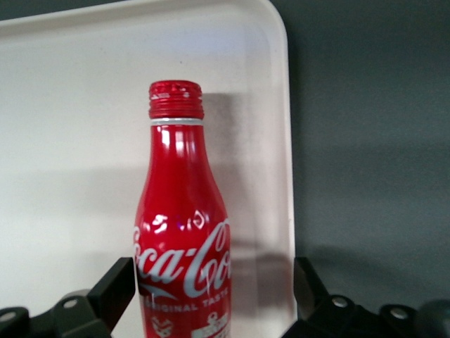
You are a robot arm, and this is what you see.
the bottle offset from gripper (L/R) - Left by 0.5 in
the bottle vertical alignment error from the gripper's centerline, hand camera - Up by 1.1 in
